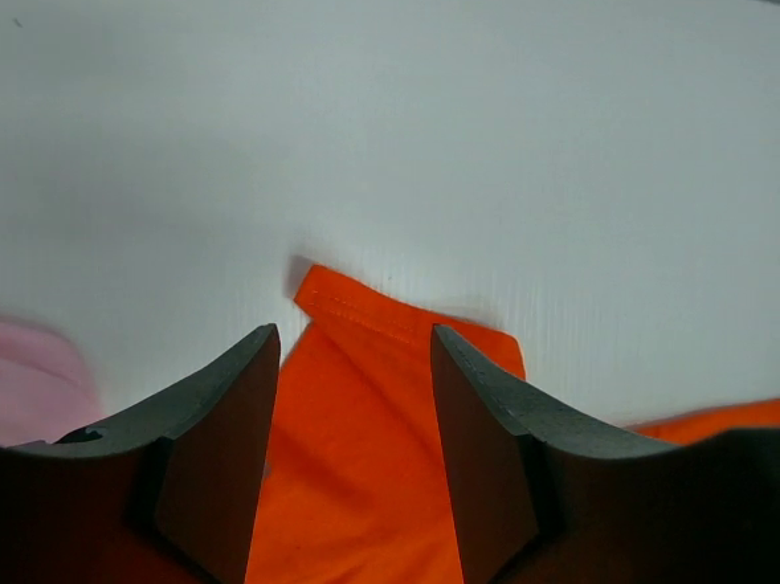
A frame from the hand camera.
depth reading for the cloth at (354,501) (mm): 261
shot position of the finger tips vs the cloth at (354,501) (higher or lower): higher
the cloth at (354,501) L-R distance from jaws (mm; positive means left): -6
